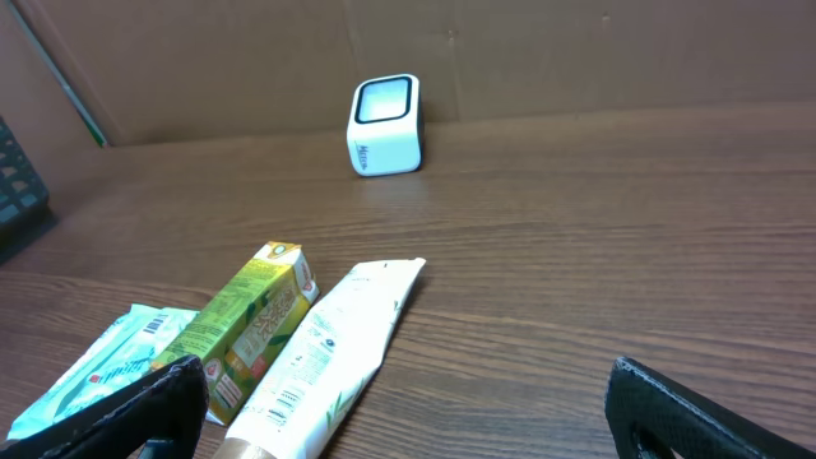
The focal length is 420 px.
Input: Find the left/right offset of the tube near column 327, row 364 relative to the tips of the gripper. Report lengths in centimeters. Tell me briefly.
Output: Around 5.2 centimetres left.
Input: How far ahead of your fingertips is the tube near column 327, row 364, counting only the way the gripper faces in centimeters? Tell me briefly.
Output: 13.8 centimetres along the approach axis.
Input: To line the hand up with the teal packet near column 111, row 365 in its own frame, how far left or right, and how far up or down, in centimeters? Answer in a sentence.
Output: Move 22.8 centimetres left and 15.8 centimetres down.
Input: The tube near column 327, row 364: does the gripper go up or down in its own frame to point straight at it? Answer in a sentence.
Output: You'd move down.
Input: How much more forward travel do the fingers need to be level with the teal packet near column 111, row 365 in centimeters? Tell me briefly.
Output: Around 17.1 centimetres to go.
